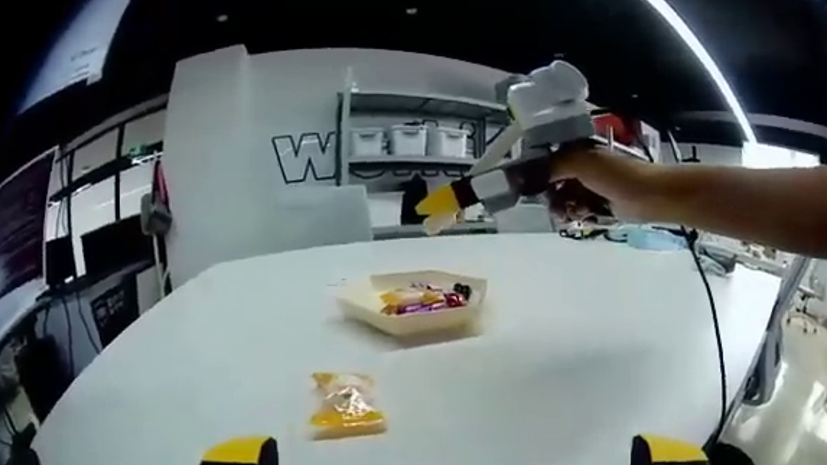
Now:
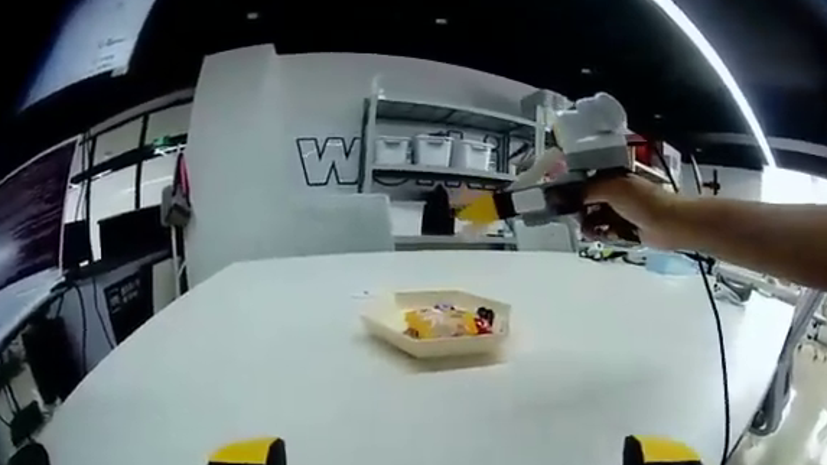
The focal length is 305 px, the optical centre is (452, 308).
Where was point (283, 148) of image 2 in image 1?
[259, 147]
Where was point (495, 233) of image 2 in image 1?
[475, 218]
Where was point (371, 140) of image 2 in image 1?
[346, 134]
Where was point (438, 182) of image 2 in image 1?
[415, 172]
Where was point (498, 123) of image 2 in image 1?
[473, 109]
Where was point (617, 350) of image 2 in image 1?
[598, 320]
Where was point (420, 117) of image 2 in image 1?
[395, 108]
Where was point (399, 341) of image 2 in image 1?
[376, 320]
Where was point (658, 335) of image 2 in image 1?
[641, 305]
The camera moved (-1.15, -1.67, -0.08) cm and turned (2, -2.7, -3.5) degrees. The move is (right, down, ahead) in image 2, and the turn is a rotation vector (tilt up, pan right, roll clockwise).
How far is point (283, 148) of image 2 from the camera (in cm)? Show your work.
In image 1: (259, 147)
Lens distortion: too large to triangulate
Depth: about 206.9 cm
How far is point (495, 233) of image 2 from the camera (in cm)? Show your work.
In image 1: (475, 218)
Lens distortion: small
Corrected for the turn = (475, 218) rotated by (-2, 2.7, 3.5) degrees = (494, 231)
Parallax in y = 231 - 233 = -2 px, too small to triangulate
Depth: about 270.6 cm
